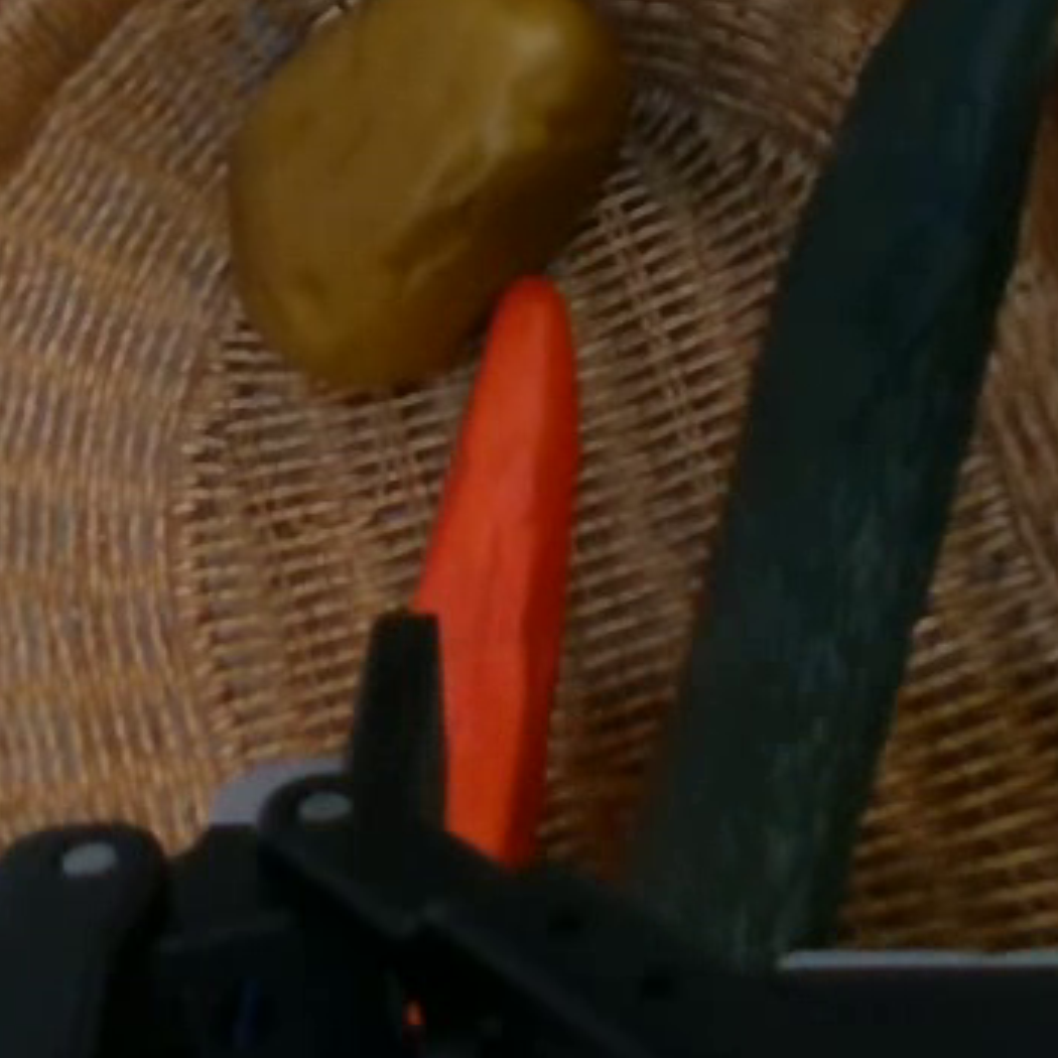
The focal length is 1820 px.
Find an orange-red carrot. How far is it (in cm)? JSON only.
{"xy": [506, 545], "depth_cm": 34.9}
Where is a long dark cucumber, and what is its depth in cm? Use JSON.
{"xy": [890, 379], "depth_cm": 28.2}
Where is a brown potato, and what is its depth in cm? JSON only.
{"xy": [424, 161], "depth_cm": 34.3}
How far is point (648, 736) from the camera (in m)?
0.358
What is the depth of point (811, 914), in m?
0.297
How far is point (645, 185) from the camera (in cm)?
37.9
